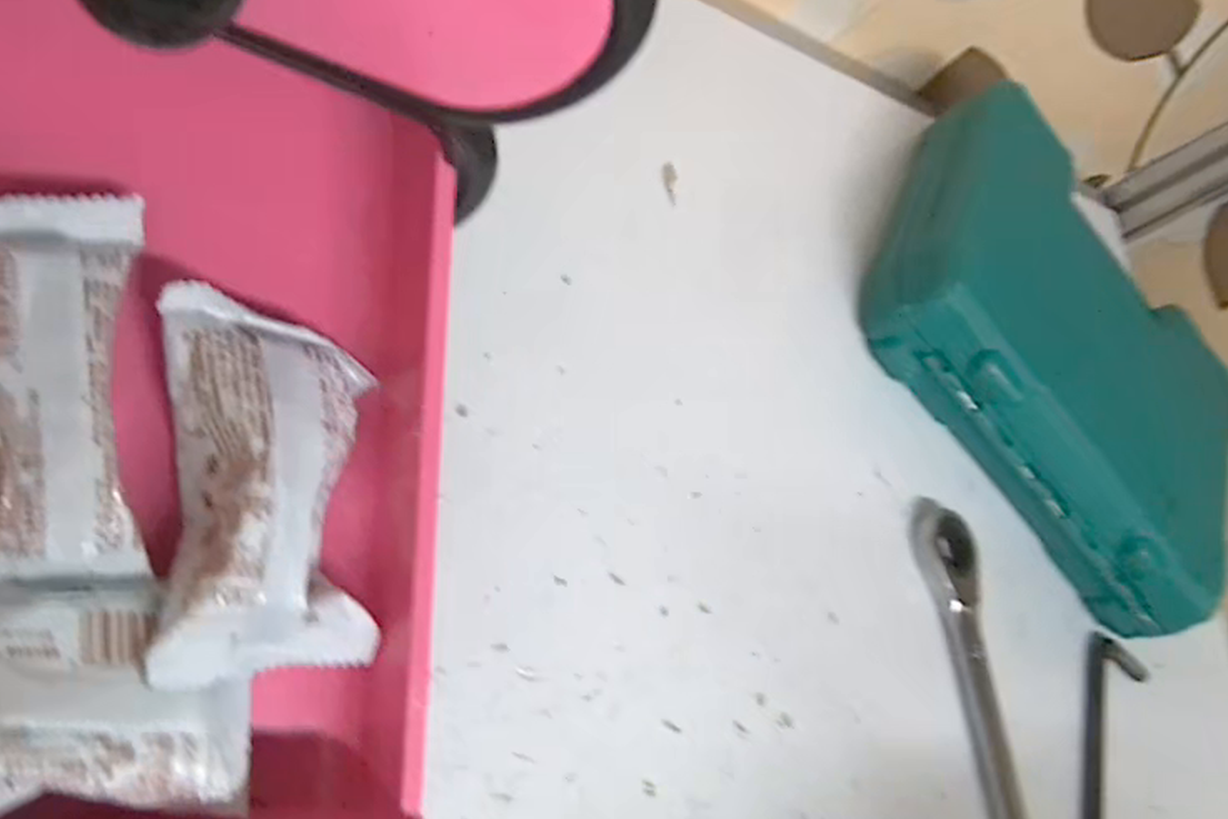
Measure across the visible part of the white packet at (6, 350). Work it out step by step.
Actual size: about 7.4 cm
Edge pixels: (1, 199), (15, 584)
Apparent size = sqrt((15 - 1)^2 + (584 - 199)^2) = 385 px
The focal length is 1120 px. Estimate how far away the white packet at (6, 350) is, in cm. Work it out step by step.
Distance = focal length * actual size / apparent size = 1120 * 7.4 / 385 = 21.5 cm
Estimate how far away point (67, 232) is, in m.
0.235
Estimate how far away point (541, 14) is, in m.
0.220
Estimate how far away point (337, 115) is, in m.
0.275
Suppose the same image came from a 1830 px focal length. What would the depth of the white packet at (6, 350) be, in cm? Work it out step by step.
Distance = focal length * actual size / apparent size = 1830 * 7.4 / 385 = 35.2 cm
